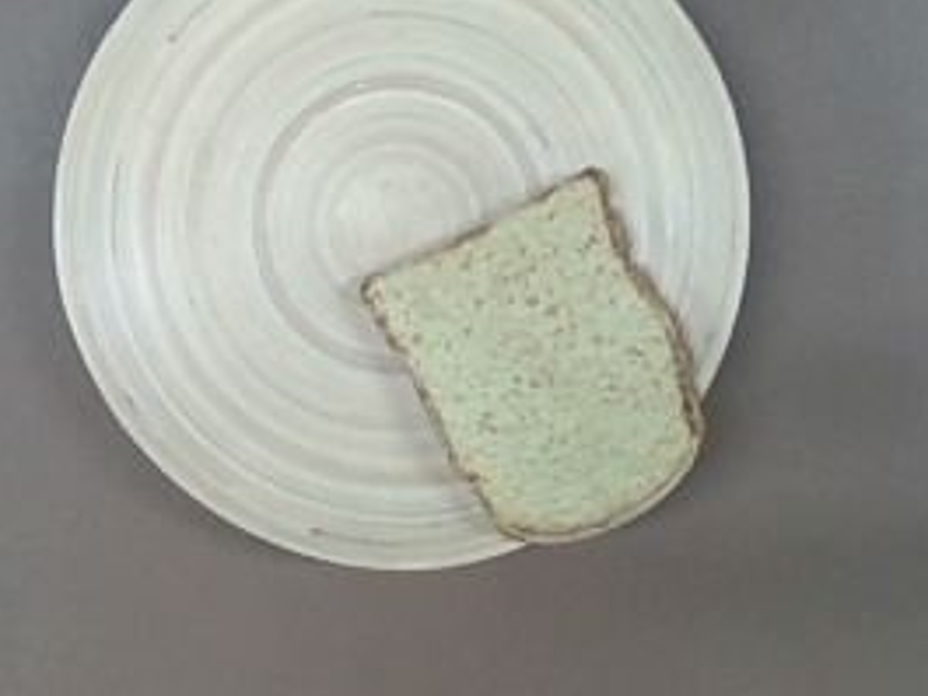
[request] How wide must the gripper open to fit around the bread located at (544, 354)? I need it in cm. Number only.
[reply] 11.0
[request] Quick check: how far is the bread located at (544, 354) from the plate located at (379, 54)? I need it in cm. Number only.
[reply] 15.2
